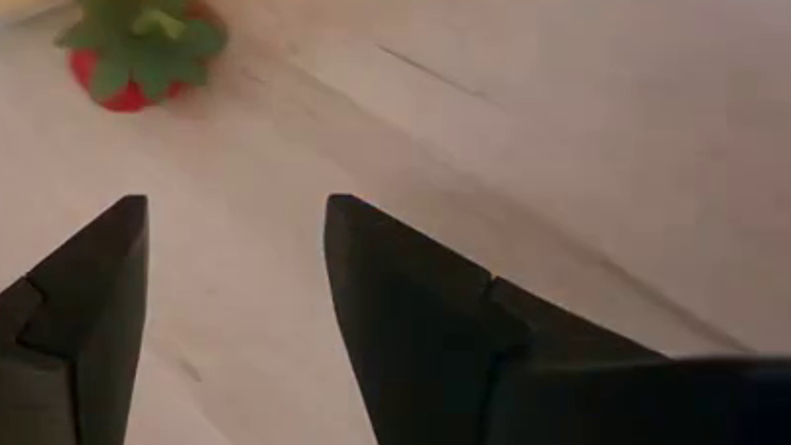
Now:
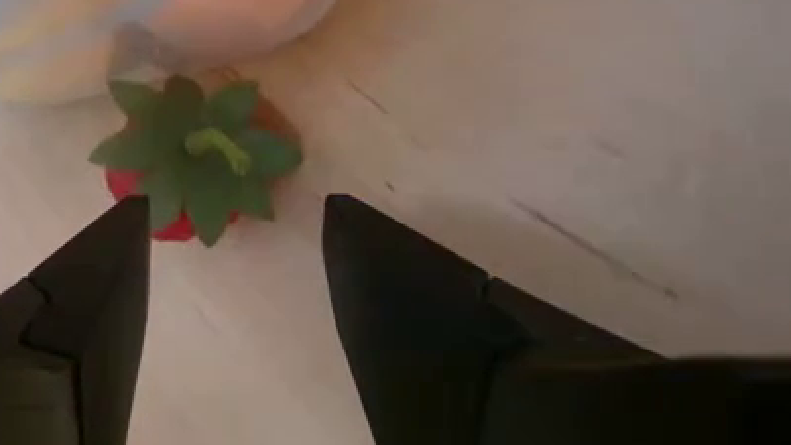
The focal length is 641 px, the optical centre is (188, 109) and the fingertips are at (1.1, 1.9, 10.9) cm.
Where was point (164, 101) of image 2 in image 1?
out of view
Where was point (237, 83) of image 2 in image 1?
out of view
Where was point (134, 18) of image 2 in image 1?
out of view
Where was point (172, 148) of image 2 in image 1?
[121, 33]
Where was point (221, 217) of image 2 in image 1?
[164, 82]
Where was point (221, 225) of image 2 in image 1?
[164, 88]
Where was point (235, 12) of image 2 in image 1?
out of view
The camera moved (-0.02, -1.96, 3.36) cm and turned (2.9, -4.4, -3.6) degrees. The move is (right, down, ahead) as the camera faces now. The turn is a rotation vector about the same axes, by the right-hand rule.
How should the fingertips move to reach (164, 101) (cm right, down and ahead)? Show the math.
Match in image 1: out of view, so can't triangulate
Depth by eye ≈ 14.9 cm
Right of the camera = (x − centre x) × depth ÷ focal length = (164 − 188) × 14.9 ÷ 641 = -0.6 cm
Down from the camera = (y − centre y) × depth ÷ focal length = (101 − 109) × 14.9 ÷ 641 = -0.2 cm
From the fingertips = (right, down, depth) − fingertips = (-0.6, -0.2, 14.9) − (1.1, 1.9, 10.9) = (-1.7, -2.1, 4.0) cm
Is that point where the fingertips would close? no
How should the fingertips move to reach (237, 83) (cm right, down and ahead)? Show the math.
Match in image 1: out of view, so can't triangulate
Depth by eye ≈ 14.6 cm
Right of the camera = (x − centre x) × depth ÷ focal length = (237 − 188) × 14.6 ÷ 641 = 1.1 cm
Down from the camera = (y − centre y) × depth ÷ focal length = (83 − 109) × 14.6 ÷ 641 = -0.6 cm
From the fingertips = (right, down, depth) − fingertips = (1.1, -0.6, 14.6) − (1.1, 1.9, 10.9) = (0.0, -2.5, 3.7) cm
Is that point where the fingertips would close? no
